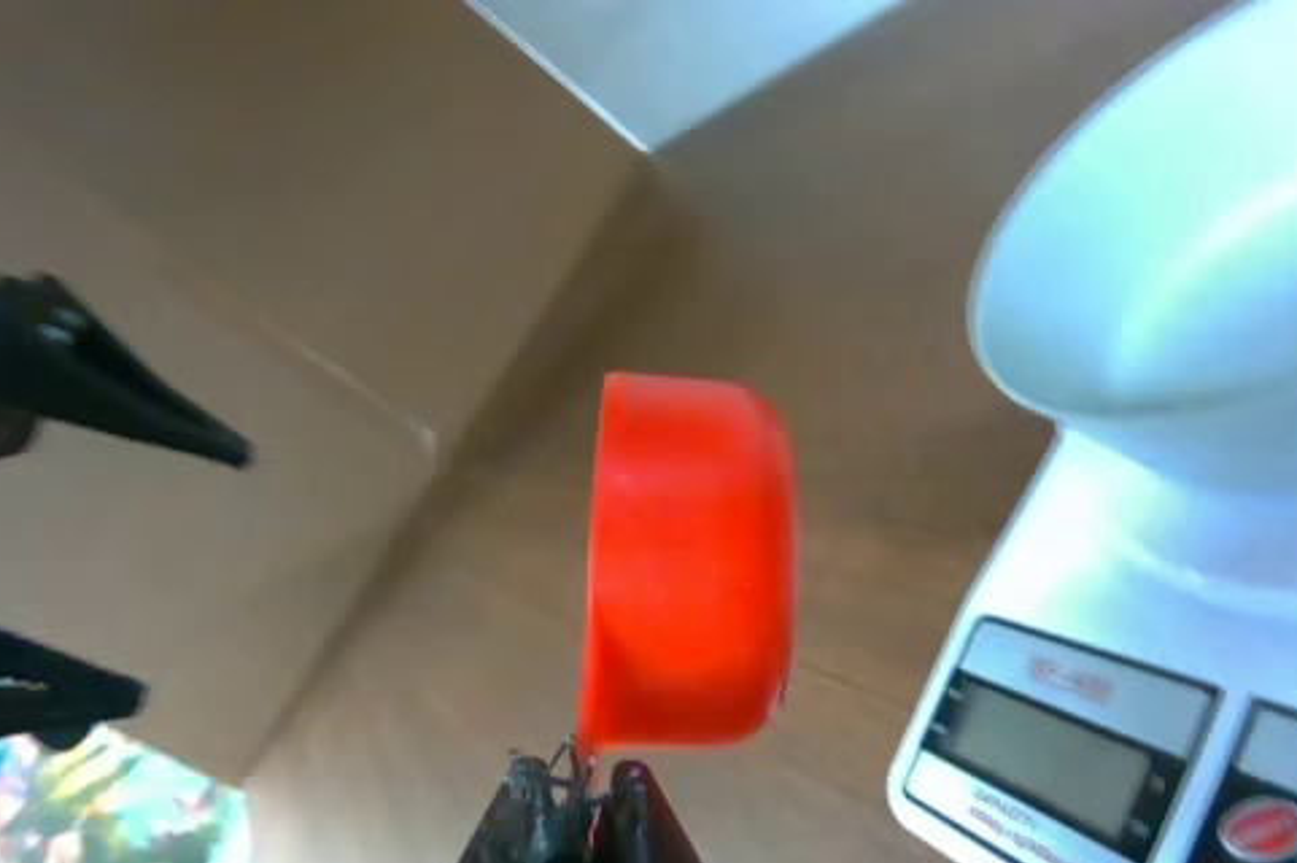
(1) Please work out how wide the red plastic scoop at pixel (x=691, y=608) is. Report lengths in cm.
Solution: I'd say 2.1 cm.
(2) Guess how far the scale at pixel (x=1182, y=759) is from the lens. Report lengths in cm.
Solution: Somewhere near 18.8 cm.
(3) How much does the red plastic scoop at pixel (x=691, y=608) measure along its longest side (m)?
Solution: Estimated 0.041 m.
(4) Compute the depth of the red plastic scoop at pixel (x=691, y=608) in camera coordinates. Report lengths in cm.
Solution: 9.1 cm, roughly.
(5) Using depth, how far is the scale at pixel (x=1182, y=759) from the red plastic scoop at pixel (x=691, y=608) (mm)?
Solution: It comes to 159 mm.
